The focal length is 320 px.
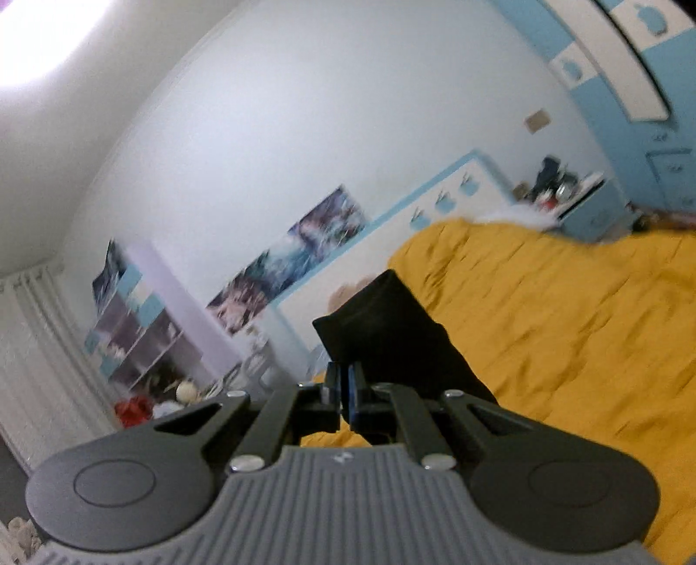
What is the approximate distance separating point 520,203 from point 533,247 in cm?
106.1

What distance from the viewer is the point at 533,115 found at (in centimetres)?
147.9

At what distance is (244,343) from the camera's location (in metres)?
2.228

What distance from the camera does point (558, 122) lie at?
1.450 metres

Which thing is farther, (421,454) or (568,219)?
(568,219)

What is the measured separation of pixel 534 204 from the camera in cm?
143.2

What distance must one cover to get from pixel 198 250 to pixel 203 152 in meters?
0.675

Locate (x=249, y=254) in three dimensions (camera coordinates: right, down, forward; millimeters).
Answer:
(-617, -245, 2024)

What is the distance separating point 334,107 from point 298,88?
26.1 cm

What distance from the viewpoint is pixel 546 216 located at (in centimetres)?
129.6

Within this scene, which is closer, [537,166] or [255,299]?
[537,166]

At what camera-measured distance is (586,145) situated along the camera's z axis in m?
1.442

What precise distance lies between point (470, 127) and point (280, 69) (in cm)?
119.5

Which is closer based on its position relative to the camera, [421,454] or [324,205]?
[421,454]

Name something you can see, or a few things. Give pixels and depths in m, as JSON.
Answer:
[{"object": "yellow quilt", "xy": [566, 326], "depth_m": 0.488}]

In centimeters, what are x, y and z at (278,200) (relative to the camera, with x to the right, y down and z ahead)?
(-40.7, -55.7, 189.2)

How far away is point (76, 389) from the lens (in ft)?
6.372

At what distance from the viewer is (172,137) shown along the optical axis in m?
1.850
